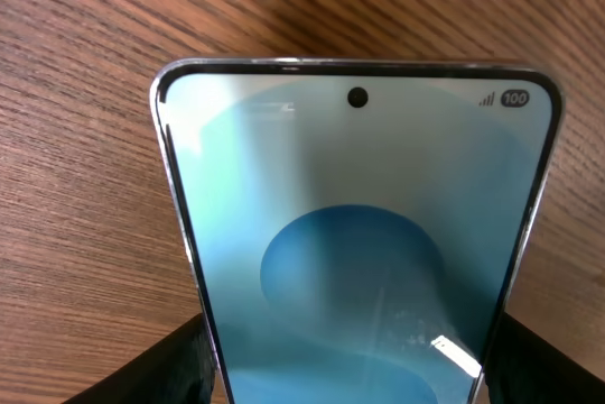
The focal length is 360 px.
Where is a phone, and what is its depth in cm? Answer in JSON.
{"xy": [356, 167], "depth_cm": 6.4}
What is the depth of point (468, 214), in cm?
6.9
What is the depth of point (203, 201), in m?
0.07
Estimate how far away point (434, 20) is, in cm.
8.2
